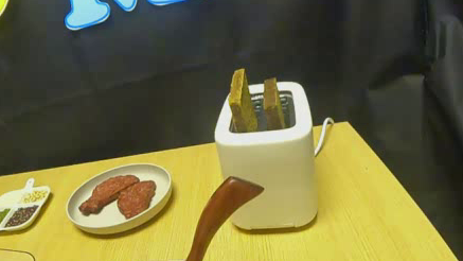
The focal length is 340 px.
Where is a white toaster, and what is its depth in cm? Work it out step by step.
Location: (270, 155)
Edge pixels: (219, 159), (313, 152)
Span in pixels = sqrt((313 - 219)^2 + (159 - 152)^2) = 94 px
True span ≈ 11.4 cm
Depth = focal length * true span / span in pixels = 340 * 11.4 / 94 = 41.2 cm
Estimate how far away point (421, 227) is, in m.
0.379
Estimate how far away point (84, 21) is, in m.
0.670
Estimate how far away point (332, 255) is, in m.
0.378
